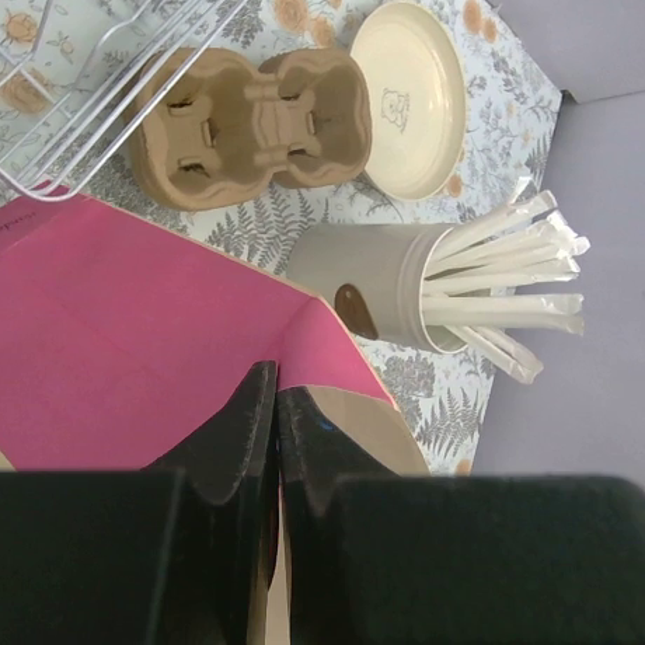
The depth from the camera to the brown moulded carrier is 40.8cm.
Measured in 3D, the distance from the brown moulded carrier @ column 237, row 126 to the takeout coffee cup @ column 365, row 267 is 14.9cm.
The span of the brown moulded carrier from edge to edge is 9.7cm.
